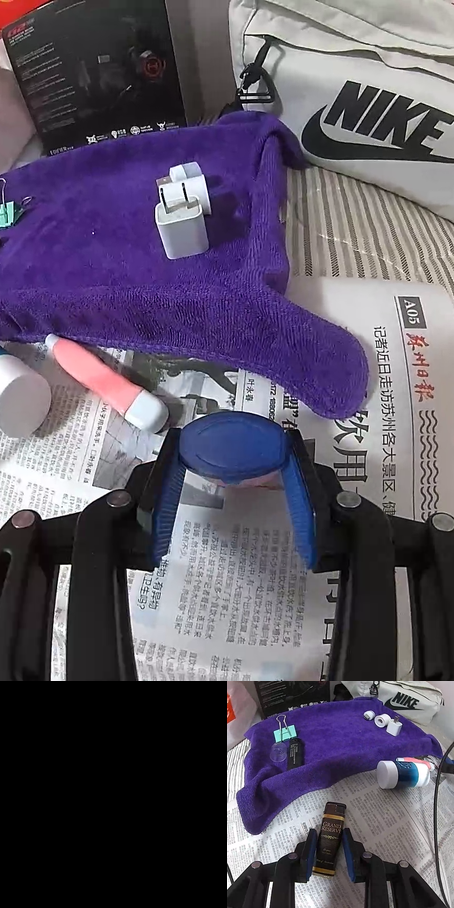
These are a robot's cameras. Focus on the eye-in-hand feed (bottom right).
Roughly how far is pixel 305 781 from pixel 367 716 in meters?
0.233

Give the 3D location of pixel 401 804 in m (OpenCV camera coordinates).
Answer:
(0.080, 0.012, 0.147)

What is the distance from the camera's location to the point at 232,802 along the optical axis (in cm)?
13.1

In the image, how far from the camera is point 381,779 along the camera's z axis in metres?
0.150

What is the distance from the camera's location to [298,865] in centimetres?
6.8

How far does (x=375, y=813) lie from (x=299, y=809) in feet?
0.291

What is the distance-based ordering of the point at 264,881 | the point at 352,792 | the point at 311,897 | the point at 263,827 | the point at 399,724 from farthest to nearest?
the point at 399,724, the point at 352,792, the point at 263,827, the point at 311,897, the point at 264,881

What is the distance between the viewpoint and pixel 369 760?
0.150 metres

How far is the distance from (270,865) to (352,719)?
0.310 meters

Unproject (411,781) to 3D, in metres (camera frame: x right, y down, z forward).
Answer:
(0.090, -0.018, 0.136)

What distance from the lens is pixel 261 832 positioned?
11.2cm

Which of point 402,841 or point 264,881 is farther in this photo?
point 402,841

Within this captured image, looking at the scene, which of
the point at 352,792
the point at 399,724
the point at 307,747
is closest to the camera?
the point at 352,792

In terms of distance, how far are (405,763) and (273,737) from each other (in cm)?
23.9

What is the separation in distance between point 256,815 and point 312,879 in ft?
0.280

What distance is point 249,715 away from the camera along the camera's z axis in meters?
0.195

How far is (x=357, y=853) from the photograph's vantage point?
80 millimetres

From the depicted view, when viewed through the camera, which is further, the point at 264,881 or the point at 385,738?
the point at 385,738

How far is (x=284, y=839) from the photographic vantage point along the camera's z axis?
117mm

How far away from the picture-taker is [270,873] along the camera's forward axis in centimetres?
5.8

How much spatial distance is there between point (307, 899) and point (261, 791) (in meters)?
0.119

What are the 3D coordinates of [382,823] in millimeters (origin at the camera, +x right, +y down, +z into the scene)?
(49, 32, 133)

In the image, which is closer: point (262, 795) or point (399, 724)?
point (262, 795)
